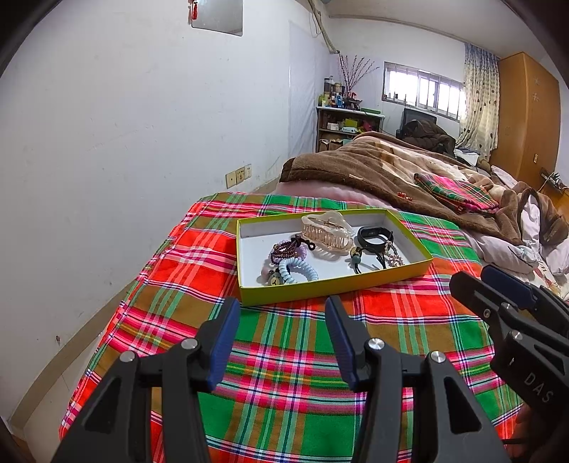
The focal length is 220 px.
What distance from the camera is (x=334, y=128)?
213.5 cm

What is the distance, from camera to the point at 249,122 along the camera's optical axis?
4.028 feet

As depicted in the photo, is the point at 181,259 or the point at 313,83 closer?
the point at 181,259

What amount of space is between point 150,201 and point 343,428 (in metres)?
0.983

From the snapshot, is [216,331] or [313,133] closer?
[216,331]

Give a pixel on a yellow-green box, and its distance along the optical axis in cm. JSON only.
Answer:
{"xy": [285, 296], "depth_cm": 24.6}

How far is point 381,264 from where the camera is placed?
294mm

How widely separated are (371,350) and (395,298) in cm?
21.9

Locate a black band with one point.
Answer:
(374, 235)

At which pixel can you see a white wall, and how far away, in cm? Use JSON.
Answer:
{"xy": [107, 142], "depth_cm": 53.4}

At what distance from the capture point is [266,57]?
1.085m

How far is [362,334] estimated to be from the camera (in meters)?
0.083

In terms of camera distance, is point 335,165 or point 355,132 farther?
point 355,132

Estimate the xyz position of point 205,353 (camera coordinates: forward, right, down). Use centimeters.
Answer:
(7.1, -2.8, 4.0)

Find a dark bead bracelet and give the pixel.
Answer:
(285, 246)

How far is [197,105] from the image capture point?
837mm

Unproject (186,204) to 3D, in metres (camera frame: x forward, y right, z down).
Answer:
(1.010, -0.474, -0.204)

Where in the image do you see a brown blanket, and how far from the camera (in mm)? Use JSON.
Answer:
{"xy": [373, 167], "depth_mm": 685}

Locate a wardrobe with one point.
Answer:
(526,118)

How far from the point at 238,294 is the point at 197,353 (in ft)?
0.649

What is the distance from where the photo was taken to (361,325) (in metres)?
0.089

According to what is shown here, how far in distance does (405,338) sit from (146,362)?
25.1 centimetres

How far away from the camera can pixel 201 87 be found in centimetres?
80.7
